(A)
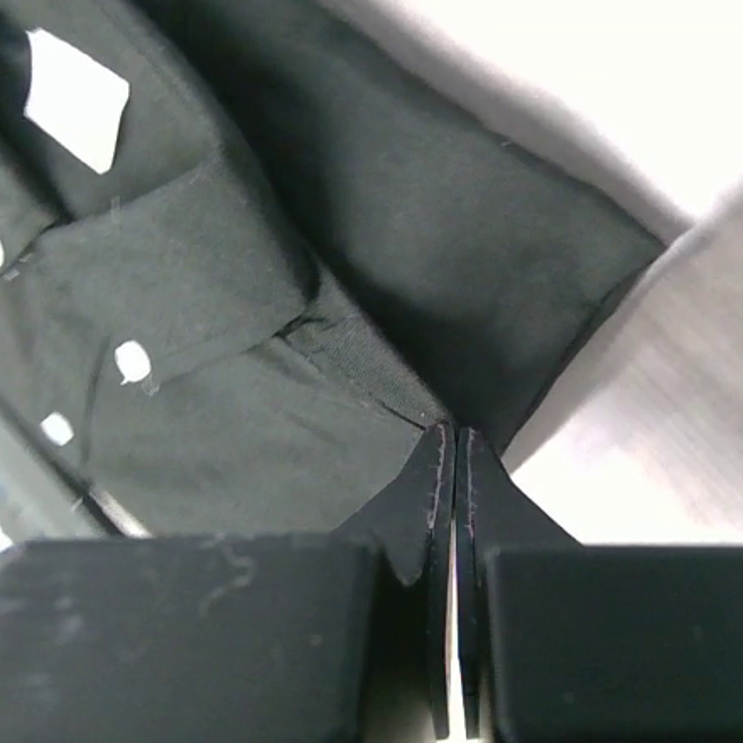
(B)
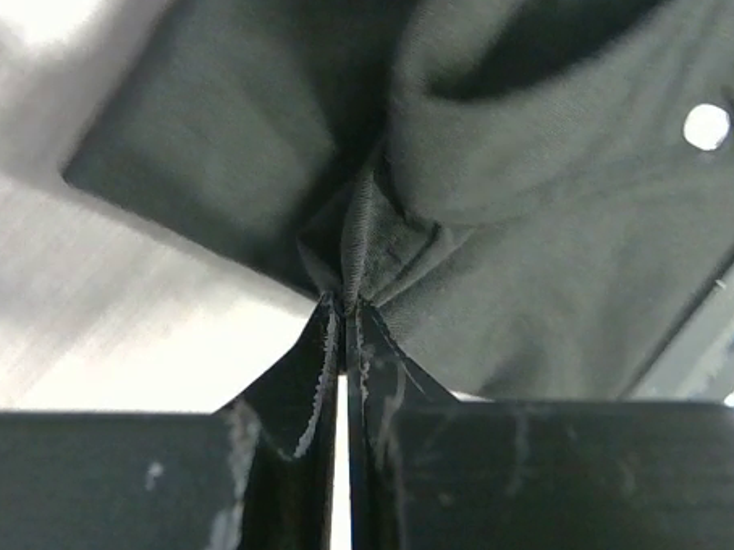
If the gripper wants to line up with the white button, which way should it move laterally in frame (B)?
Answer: Right
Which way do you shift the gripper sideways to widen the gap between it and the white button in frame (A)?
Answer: Right
